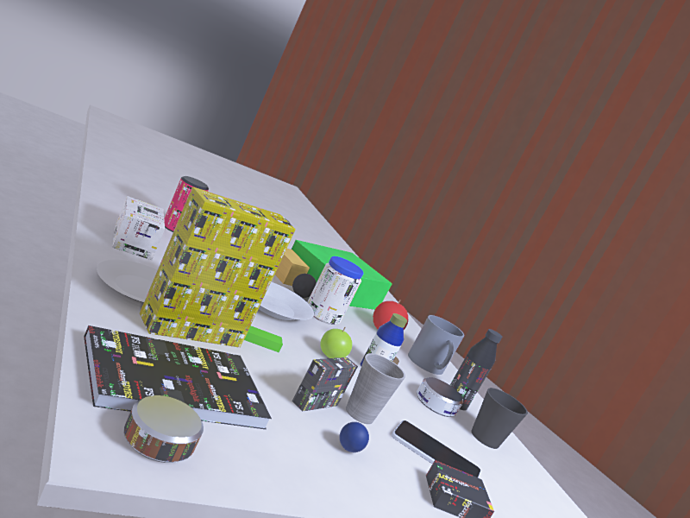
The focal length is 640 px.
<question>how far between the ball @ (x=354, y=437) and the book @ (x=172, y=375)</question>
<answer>Looks like 263 millimeters.</answer>
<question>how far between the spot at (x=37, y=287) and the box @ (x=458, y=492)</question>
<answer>Looks like 2019 millimeters.</answer>
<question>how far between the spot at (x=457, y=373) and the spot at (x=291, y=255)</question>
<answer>Looks like 482 millimeters.</answer>
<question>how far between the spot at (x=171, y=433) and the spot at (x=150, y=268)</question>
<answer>Looks like 506 millimeters.</answer>
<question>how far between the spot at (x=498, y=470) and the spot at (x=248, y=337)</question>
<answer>Looks like 479 millimeters.</answer>
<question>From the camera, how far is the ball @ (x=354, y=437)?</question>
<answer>Somewhere near 893 millimeters.</answer>
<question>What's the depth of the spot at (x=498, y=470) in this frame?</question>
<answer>Approximately 1077 millimeters.</answer>
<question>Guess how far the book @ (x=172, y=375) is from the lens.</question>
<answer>Looks like 848 millimeters.</answer>
